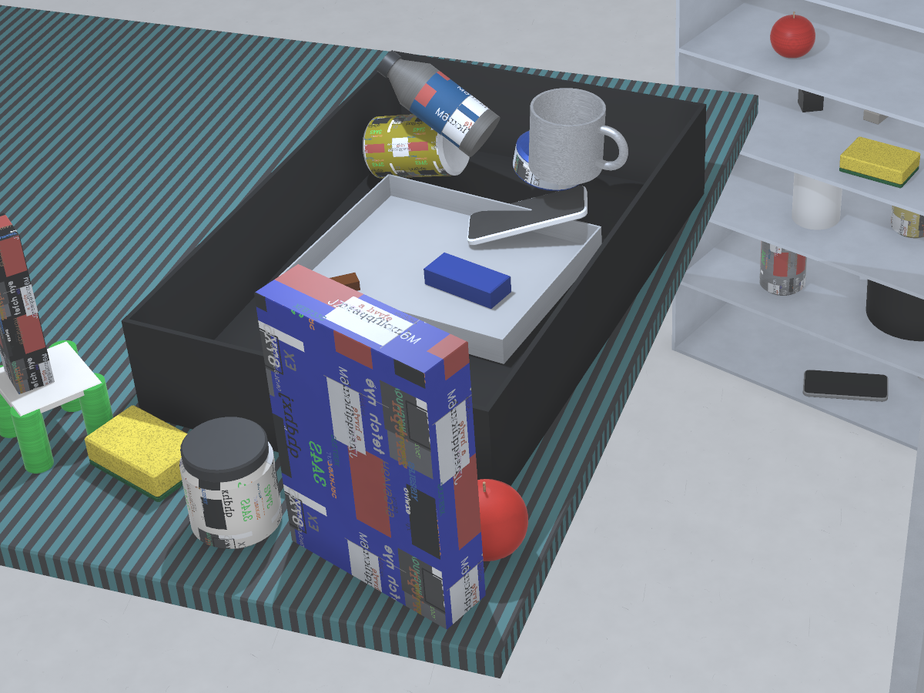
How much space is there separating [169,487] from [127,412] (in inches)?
4.15

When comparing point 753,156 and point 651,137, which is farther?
point 753,156

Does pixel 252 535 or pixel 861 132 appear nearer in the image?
pixel 252 535

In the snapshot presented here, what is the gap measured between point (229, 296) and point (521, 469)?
41.2 centimetres

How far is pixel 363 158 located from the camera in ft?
7.304

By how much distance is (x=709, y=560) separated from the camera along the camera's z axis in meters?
2.861

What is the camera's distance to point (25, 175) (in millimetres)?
2300

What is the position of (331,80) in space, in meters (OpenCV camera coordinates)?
(-0.174, -0.354, 2.453)

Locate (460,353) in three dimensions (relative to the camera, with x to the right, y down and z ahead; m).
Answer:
(-0.001, 0.005, 1.485)

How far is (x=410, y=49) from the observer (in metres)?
4.285

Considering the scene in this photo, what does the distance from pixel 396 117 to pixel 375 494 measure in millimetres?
707

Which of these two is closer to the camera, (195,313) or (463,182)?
(195,313)

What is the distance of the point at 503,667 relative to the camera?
1618 mm

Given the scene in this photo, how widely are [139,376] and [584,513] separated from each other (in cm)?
124.4

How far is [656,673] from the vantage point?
8.791ft

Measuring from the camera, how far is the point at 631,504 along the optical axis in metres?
2.976

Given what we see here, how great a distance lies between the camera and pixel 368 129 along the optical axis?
2179 mm
